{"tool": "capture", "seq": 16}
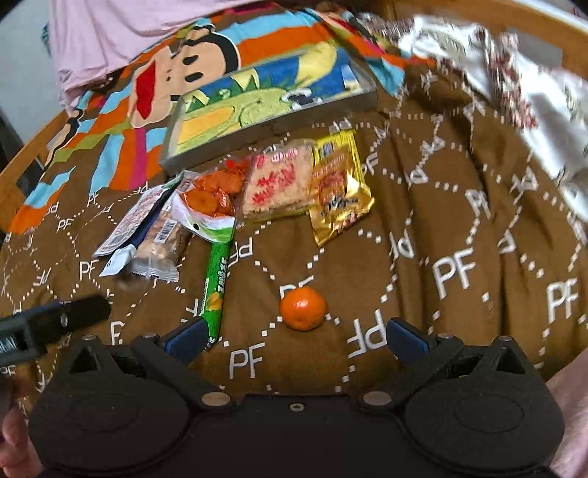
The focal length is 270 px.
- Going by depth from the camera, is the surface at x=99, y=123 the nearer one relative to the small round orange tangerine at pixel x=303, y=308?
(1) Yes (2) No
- (2)
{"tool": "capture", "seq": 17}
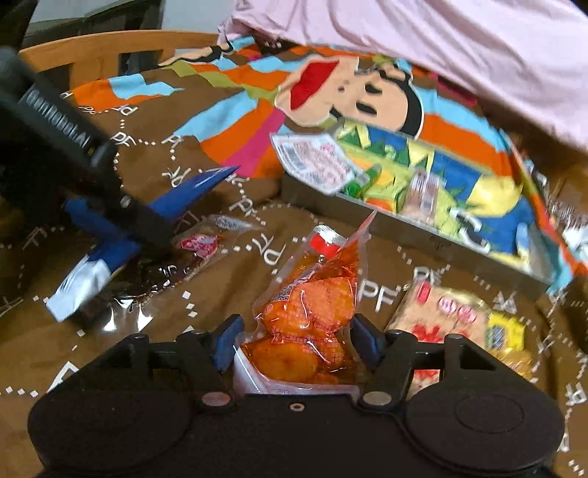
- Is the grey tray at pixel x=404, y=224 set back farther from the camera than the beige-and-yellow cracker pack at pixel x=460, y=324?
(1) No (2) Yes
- (2)
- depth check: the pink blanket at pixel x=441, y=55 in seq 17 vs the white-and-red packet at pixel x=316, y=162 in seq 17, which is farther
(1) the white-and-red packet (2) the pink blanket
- (2)
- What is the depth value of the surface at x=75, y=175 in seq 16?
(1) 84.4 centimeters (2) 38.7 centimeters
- (2)
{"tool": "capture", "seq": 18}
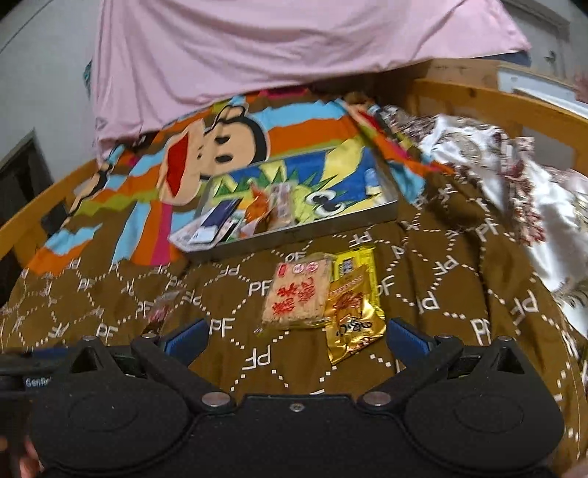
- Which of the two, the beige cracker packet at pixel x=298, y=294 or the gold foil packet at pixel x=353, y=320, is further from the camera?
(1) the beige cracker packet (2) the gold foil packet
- (1)
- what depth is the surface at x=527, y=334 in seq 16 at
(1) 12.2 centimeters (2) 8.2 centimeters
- (1)
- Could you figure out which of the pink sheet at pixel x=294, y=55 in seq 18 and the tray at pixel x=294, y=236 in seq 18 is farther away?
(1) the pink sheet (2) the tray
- (1)
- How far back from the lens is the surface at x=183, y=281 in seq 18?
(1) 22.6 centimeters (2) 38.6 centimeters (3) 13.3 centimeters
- (2)
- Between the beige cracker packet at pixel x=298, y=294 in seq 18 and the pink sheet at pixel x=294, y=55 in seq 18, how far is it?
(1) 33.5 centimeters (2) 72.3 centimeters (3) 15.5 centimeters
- (2)
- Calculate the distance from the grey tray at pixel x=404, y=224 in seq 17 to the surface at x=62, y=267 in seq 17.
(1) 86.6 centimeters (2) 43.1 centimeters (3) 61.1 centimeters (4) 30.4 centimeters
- (4)
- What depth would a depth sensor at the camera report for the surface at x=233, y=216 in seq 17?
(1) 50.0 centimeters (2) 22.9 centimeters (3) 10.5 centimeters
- (2)
